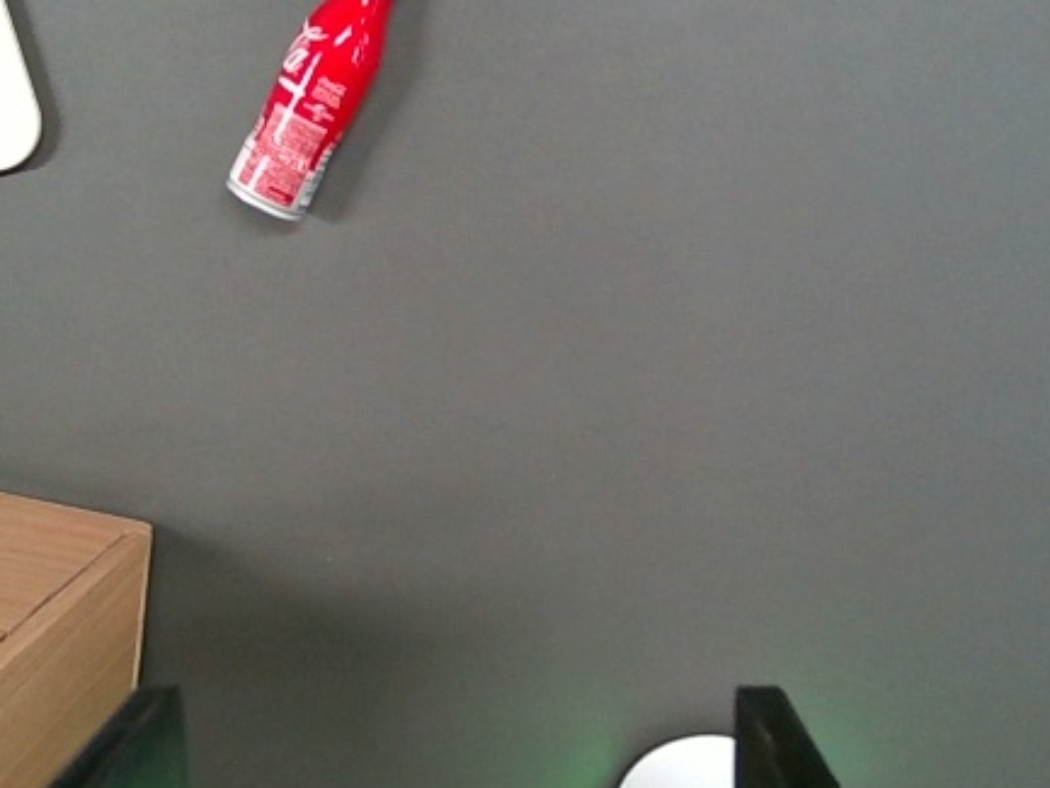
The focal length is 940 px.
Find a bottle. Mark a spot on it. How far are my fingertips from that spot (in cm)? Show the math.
Where the fingertips would meet: pixel (449, 705), depth ~ 15.5 cm
Bottle: pixel (338, 49), depth ~ 55.6 cm
Ahead = object depth - fingertip depth = 55.6 - 15.5 = 40.1 cm
Right of the fingertips ~ -9.2 cm
Down from the fingertips ~ -25.3 cm
Distance = sqrt(ahead**2 + right**2 + down**2) = sqrt(40.1**2 + (-9.2)**2 + (-25.3)**2) = 48.3 cm
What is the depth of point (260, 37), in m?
0.607
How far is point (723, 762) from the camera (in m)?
0.708
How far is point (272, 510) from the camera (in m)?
0.690
